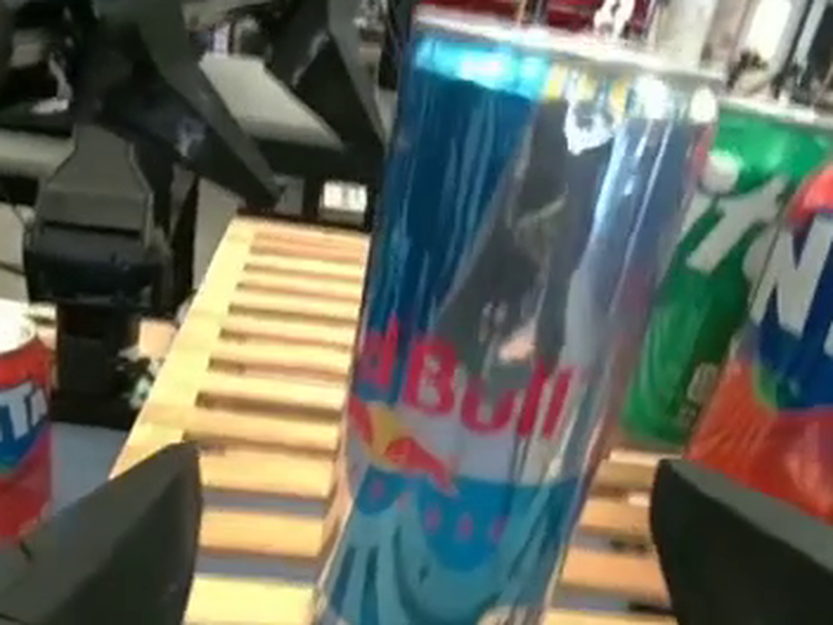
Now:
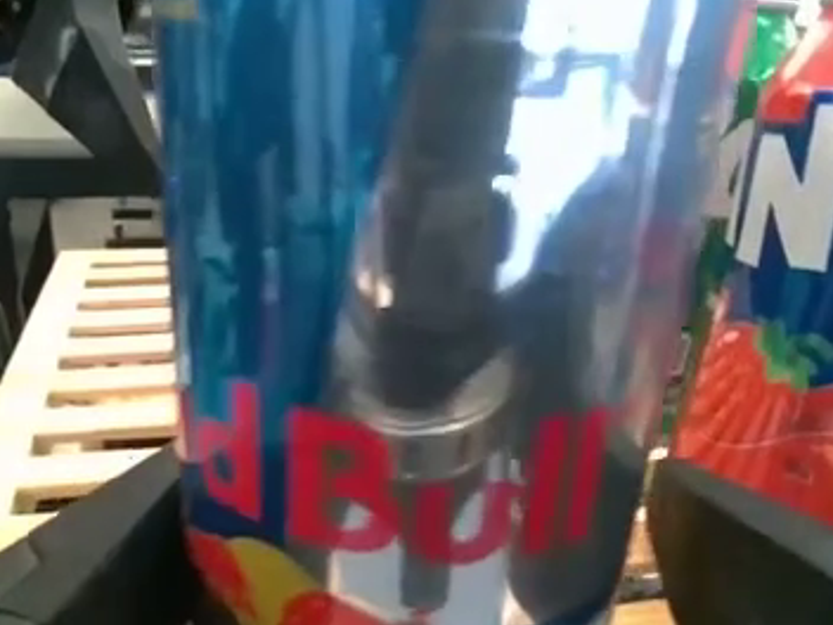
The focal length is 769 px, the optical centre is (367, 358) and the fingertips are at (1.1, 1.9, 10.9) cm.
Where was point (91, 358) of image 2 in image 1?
[248, 307]
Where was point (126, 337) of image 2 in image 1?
[273, 295]
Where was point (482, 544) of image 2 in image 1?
[497, 425]
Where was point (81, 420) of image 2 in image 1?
[239, 352]
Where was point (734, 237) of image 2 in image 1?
[752, 298]
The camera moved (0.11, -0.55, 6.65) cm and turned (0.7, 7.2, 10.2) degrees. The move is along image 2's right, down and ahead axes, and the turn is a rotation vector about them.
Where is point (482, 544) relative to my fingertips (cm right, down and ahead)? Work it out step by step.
In image 1: (497, 425)
Lens distortion: small
Corrected for the turn = (497, 425) rotated by (-0.7, -7.2, -10.2) degrees = (410, 418)
Parallax in y = 418 - 544 = -126 px
Pixels from centre = 418 - 358 = 60 px
Depth = (focal length * move down - pixels from centre * move ahead) / parallax = (769 * (-0.55) - 60 * 6.65) / (-126) = (-422.95 - 399) / (-126) = -821.95 / (-126) = 6.5 cm
Right of the camera = (x - centre x) * depth / focal length = (482 - 367) * 6.5 / 769 = 1.0 cm
Down from the camera = (y - centre y) * depth / focal length = (544 - 358) * 6.5 / 769 = 1.6 cm
From the fingertips = (right, down, depth) - fingertips = (1.0, 1.6, 6.5) - (1.1, 1.9, 10.9) = (-0.1, -0.3, -4.4) cm
If I closed now, would that point be between the fingertips? maybe
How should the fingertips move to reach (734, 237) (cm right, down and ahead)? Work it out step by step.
In image 1: (752, 298)
Lens distortion: small
Corrected for the turn = (752, 298) rotated by (-0.7, -7.2, -10.2) degrees = (623, 255)
Parallax in x = 623 - 734 = -111 px
Pixels from centre = 623 - 367 = 256 px
Depth = (focal length * move right - pixels from centre * move ahead) / parallax = (769 * 0.11 - 256 * 6.65) / (-111) = (84.59 - 1702.4) / (-111) = -1617.81 / (-111) = 14.6 cm
Right of the camera = (x - centre x) * depth / focal length = (734 - 367) * 14.6 / 769 = 7.0 cm
Down from the camera = (y - centre y) * depth / focal length = (237 - 358) * 14.6 / 769 = -2.3 cm
From the fingertips = (right, down, depth) - fingertips = (7.0, -2.3, 14.6) - (1.1, 1.9, 10.9) = (5.9, -4.2, 3.7) cm
If I closed now, would that point be between the fingertips? no
